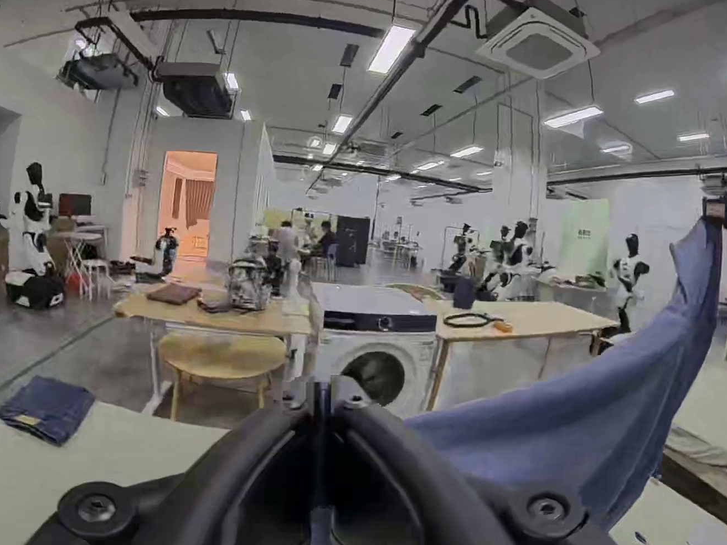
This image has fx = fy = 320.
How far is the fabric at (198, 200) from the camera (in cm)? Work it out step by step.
Real size ≈ 85.4 cm
Edge pixels: (198, 221), (200, 180)
Apparent size = √((200 - 198)² + (221 - 180)²) = 41 px
Depth = focal length × real size / apparent size = 320 × 85.4 / 41 = 666.5 cm
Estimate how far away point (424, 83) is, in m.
7.489
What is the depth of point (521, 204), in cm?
592.9
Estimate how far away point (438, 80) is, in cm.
713.4
